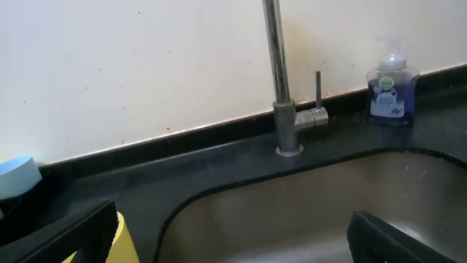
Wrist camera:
To bring the faucet at (292, 121) toward the soap bottle at (392, 79), should the gripper drag it rightward in the image?
yes

With image rows numbered from the top starting at zero, is the row number of the soap bottle at (392, 79) smaller than that of the faucet at (292, 121)?
yes

If the screen darkens row by row starting at the top, which of the soap bottle at (392, 79) or the faucet at (292, 121) goes dark first?
the soap bottle

Suppose this photo were printed on window glass so it reads correctly from indoors. Seen from outdoors, is the soap bottle at (392, 79) to the right or left of the faucet at (292, 121)?
left

